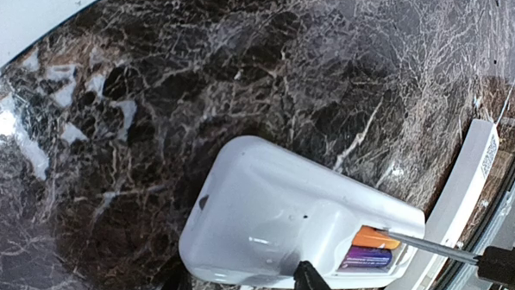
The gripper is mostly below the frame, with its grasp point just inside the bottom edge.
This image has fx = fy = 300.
**Measure the gap from the fingertips to the orange battery at pixel [368, 238].**
53 millimeters.

